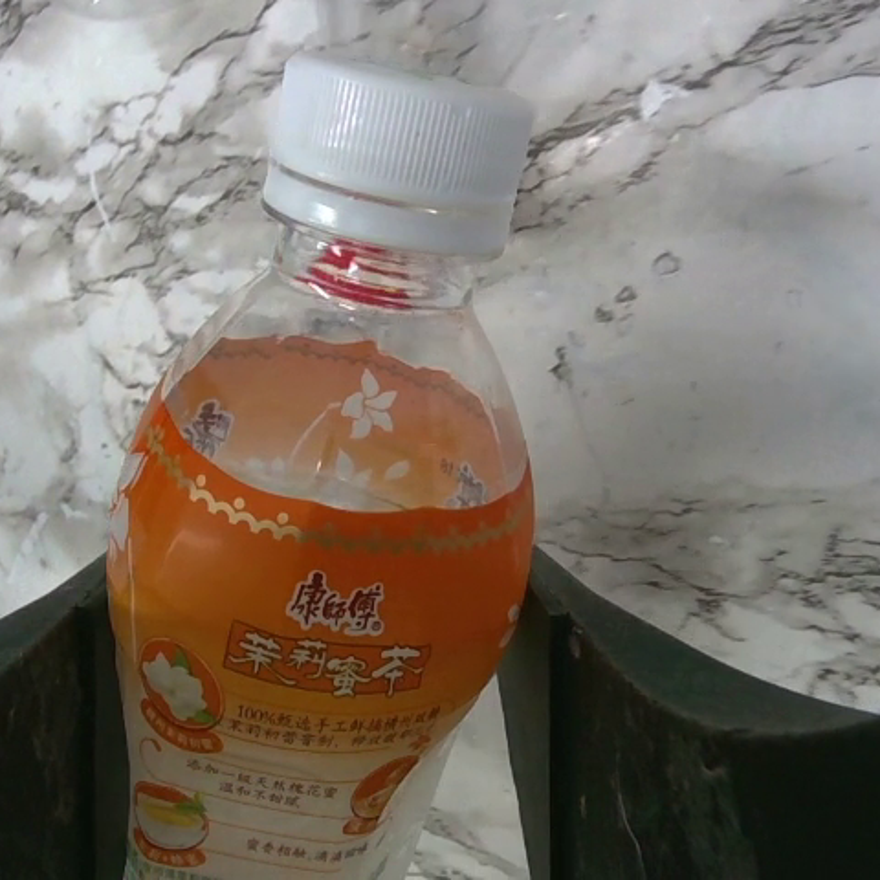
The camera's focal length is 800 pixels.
### Is the white cap near <402, 145> narrow enough to go between the gripper's fingers at their full opening of 40 mm? Return a boolean.
True

### Assuming the orange-bottomed bottle stays put, should the white cap near <402, 145> be carried down or up in the picture to reach it?
Down

